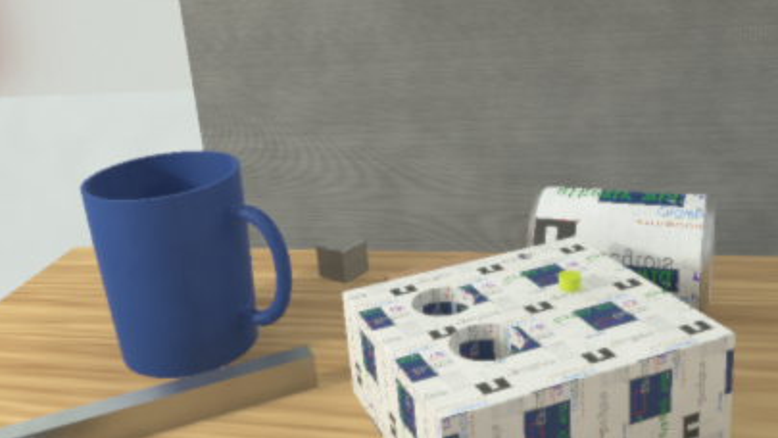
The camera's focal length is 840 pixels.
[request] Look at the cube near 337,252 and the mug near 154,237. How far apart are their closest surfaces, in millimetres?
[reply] 71
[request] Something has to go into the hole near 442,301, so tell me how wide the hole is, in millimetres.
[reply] 33
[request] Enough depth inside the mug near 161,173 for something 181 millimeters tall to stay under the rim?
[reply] no
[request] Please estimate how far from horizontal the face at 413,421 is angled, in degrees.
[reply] 90
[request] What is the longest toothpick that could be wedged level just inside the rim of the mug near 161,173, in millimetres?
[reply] 92
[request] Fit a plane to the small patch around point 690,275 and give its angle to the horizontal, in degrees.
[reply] 88
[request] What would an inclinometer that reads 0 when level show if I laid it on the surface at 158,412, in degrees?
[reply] 90
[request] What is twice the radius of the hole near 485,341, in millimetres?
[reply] 36
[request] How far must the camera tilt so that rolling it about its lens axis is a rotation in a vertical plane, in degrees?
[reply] 21
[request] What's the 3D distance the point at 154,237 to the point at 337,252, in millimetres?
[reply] 167
